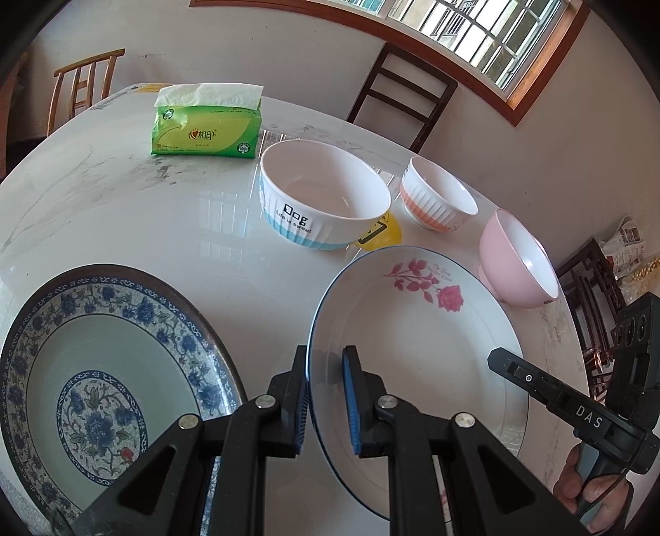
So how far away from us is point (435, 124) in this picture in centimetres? 87.4 cm
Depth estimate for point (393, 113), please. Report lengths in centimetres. 85.6 cm
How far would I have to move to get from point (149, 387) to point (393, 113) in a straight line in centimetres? 114.6 cm
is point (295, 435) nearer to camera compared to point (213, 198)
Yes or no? Yes
